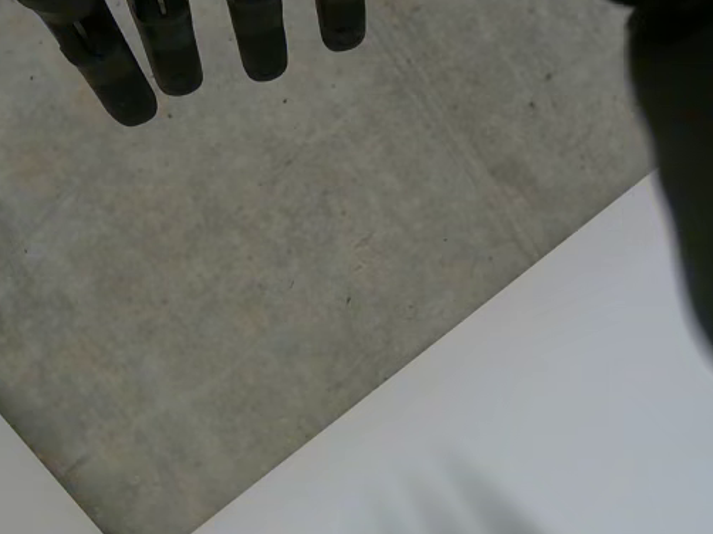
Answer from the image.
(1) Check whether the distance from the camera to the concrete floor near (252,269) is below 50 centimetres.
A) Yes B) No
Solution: B) No
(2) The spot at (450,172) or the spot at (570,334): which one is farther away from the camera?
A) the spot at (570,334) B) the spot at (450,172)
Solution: B) the spot at (450,172)
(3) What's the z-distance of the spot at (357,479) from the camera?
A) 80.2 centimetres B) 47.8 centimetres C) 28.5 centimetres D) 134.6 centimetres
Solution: B) 47.8 centimetres
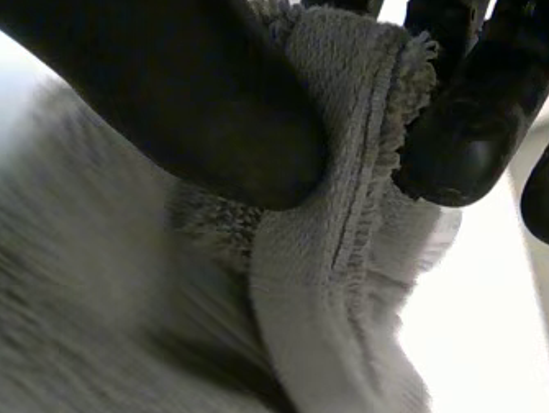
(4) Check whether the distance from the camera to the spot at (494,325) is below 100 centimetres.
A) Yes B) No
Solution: A) Yes
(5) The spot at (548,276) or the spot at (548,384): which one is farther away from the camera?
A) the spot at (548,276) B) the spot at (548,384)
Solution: A) the spot at (548,276)
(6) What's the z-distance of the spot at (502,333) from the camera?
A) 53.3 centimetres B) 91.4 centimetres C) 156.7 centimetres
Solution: A) 53.3 centimetres
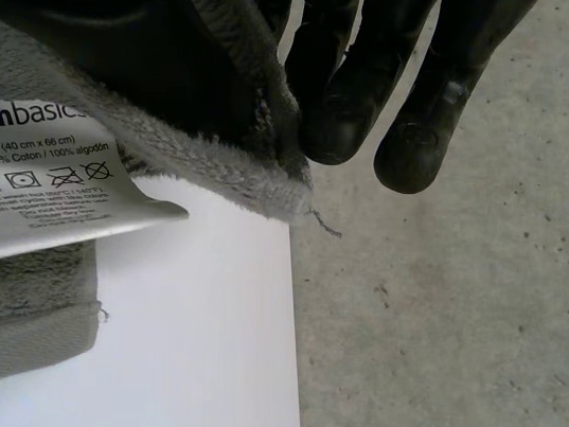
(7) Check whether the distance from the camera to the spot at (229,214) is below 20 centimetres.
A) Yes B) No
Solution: B) No
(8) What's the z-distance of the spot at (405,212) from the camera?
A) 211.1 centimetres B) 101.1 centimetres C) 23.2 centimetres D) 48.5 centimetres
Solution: D) 48.5 centimetres
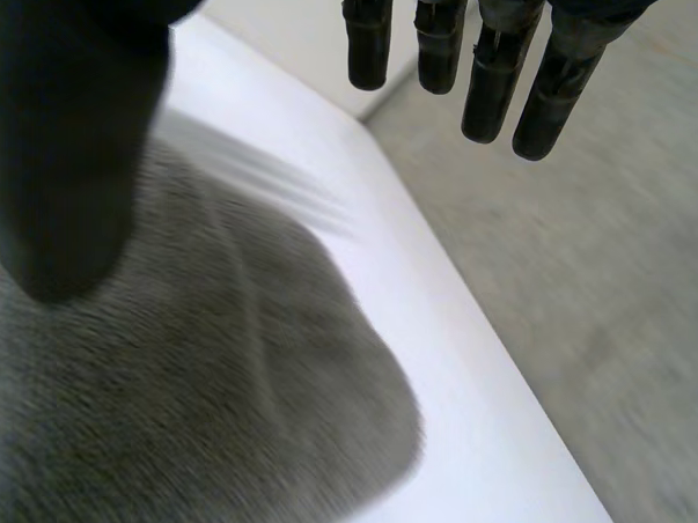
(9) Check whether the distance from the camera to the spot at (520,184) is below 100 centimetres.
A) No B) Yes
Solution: B) Yes
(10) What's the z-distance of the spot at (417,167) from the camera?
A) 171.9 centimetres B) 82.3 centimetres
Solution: B) 82.3 centimetres
